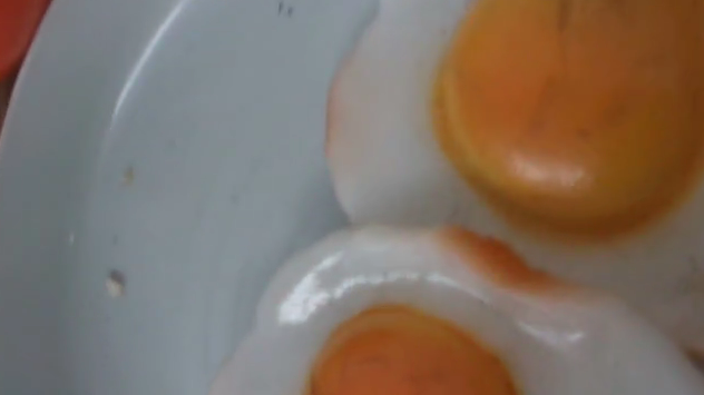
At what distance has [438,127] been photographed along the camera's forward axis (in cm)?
14.9

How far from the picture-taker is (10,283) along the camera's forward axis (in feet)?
0.624

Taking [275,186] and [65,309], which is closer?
[275,186]

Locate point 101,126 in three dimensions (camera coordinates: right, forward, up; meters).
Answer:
(-0.047, 0.186, 0.013)

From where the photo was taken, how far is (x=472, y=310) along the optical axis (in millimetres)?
136

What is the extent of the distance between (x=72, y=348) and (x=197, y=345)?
0.095ft

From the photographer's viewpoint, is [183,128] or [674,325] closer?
[674,325]

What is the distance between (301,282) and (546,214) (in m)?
0.037

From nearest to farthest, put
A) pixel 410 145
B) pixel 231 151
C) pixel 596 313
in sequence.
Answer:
pixel 596 313 < pixel 410 145 < pixel 231 151

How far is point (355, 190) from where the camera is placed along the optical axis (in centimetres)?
15.9

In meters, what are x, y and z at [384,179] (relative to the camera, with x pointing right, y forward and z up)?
(0.005, 0.155, 0.003)

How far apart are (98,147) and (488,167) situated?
80 mm

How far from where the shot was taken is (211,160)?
0.178 m

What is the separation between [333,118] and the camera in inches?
6.29

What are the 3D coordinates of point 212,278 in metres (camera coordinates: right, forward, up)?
(-0.025, 0.180, -0.015)

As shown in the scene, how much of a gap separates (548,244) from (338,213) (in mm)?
37

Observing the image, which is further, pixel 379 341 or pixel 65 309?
pixel 65 309

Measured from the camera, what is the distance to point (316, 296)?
150 mm

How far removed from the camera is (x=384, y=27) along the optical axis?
6.03 inches

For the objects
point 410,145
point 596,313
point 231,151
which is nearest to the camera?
point 596,313

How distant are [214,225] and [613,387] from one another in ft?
0.261

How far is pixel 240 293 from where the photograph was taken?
0.176 meters

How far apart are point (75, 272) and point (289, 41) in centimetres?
6.5
